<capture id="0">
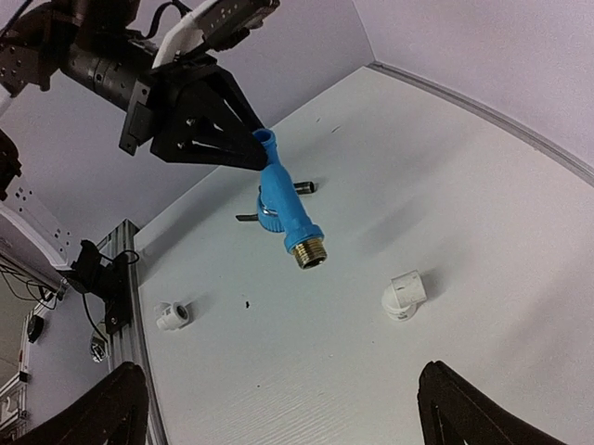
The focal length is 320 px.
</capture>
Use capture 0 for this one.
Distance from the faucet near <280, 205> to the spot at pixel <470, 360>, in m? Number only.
0.258

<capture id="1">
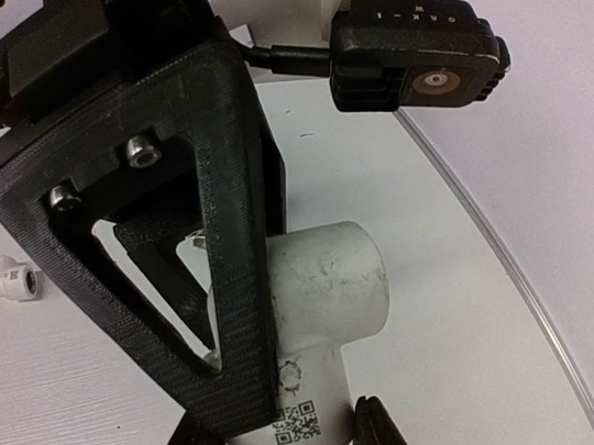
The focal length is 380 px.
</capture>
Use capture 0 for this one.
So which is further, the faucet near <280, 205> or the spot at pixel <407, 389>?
spot at pixel <407, 389>

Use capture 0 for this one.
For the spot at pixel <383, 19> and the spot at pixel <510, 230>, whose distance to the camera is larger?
spot at pixel <383, 19>

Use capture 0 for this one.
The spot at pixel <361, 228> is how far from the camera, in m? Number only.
0.446

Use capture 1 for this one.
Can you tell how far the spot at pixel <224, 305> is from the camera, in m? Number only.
0.074

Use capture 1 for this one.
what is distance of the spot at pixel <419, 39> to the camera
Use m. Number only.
0.087

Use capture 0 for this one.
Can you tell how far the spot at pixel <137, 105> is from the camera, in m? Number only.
0.187

